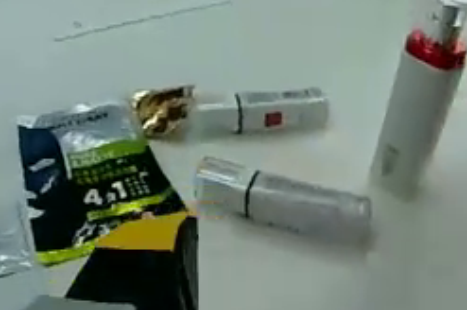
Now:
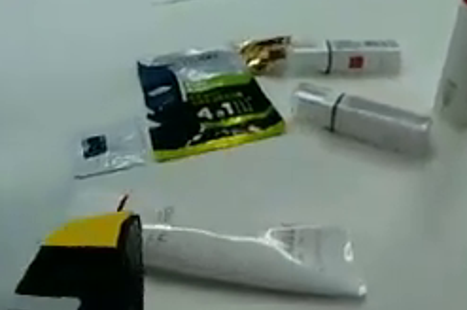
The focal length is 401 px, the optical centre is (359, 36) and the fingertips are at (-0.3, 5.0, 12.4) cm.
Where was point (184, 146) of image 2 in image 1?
[70, 244]
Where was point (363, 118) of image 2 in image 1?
[284, 204]
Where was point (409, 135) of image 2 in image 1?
[342, 220]
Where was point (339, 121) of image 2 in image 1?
[254, 208]
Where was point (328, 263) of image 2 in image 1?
out of view
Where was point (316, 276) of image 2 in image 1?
out of view
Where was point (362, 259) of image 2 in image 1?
out of view
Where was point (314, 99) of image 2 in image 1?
[223, 180]
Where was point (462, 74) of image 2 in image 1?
[405, 138]
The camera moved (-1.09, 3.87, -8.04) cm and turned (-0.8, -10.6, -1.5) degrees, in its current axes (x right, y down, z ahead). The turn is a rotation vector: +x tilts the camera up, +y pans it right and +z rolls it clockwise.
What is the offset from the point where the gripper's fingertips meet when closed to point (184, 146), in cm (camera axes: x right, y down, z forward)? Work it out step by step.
Match in image 1: (70, 244)
Lens distortion: too large to triangulate
Depth ~ 29.9 cm
Right of the camera ~ -14.4 cm
Down from the camera ~ 9.1 cm
Offset = (right, down, depth) - fingertips = (-14.4, 9.1, 29.9) - (-0.3, 5.0, 12.4) = (-14.1, 4.1, 17.5) cm
Between the fingers? no
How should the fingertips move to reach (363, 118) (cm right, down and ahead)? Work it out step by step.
Match in image 1: (284, 204)
Lens distortion: too large to triangulate
Depth ~ 33.6 cm
Right of the camera = (x - centre x) * depth / focal length = (363 - 359) * 33.6 / 401 = 0.3 cm
Down from the camera = (y - centre y) * depth / focal length = (118 - 36) * 33.6 / 401 = 6.9 cm
Offset = (right, down, depth) - fingertips = (0.3, 6.9, 33.6) - (-0.3, 5.0, 12.4) = (0.6, 1.9, 21.2) cm
Between the fingers? no
